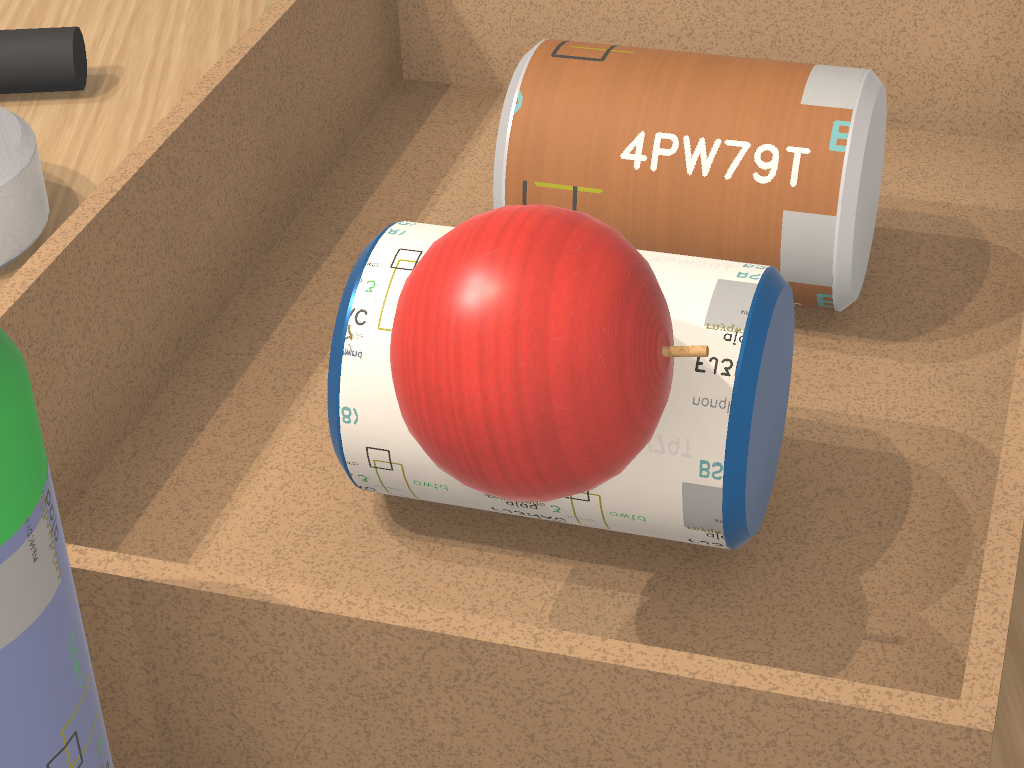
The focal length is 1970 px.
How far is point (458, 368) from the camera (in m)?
0.42
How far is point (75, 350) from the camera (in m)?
0.54
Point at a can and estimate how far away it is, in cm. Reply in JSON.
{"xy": [703, 156], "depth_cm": 57.7}
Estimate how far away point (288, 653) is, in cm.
40.9
